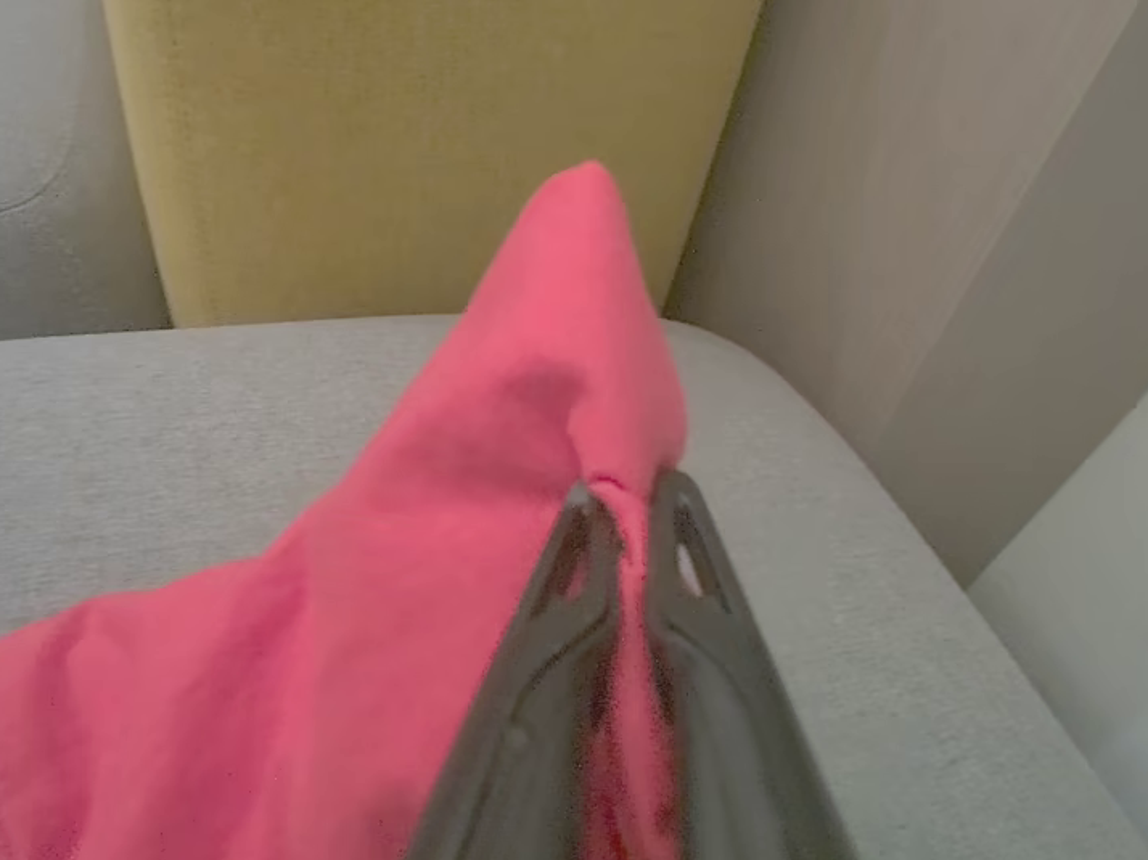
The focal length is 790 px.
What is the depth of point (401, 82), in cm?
35.5
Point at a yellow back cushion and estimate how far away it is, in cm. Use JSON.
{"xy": [430, 34], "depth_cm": 34.4}
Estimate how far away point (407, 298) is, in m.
0.435
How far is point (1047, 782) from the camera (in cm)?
25.6
